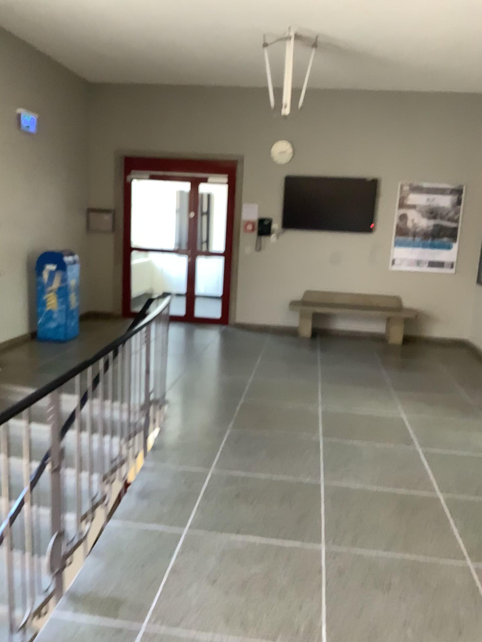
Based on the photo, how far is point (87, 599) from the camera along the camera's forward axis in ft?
7.17

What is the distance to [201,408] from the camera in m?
4.43

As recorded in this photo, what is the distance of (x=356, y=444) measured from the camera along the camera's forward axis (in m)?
3.85

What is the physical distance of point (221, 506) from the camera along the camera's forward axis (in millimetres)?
2938

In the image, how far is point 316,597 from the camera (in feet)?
7.40

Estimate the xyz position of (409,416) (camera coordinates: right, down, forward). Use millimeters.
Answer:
(1388, 841, 4422)

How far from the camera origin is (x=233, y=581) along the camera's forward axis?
2.33 metres

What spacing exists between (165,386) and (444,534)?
281 cm

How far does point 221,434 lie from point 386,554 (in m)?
1.63

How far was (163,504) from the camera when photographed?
294cm

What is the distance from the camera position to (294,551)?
2.56 metres

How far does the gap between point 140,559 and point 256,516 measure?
2.20 feet

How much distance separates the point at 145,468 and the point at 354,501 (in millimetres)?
1279

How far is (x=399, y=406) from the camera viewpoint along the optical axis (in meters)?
4.66

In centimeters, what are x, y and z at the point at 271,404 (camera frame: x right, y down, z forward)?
(27, 77, 463)

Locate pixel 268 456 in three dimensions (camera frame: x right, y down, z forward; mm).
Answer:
(190, 950, 3590)
